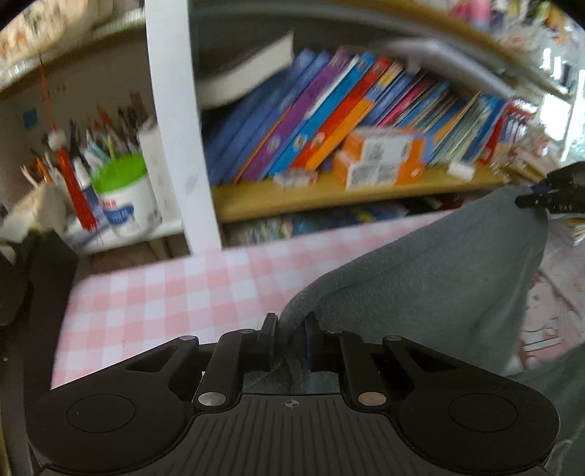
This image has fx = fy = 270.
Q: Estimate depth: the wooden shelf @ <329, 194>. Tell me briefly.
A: Around 14.5 inches.
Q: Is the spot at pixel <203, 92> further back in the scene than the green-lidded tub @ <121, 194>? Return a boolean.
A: False
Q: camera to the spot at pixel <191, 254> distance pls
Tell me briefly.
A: Close to 13.1 inches.
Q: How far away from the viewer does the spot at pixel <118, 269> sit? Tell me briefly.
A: Maybe 13.2 inches.
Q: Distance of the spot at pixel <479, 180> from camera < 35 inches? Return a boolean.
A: True
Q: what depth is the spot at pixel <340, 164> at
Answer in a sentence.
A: The camera is 14.8 inches from the spot at pixel <340, 164>.
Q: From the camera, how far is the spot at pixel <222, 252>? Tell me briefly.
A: Depth: 13.1 inches.
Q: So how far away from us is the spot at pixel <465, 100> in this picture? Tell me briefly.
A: Around 14.6 inches.
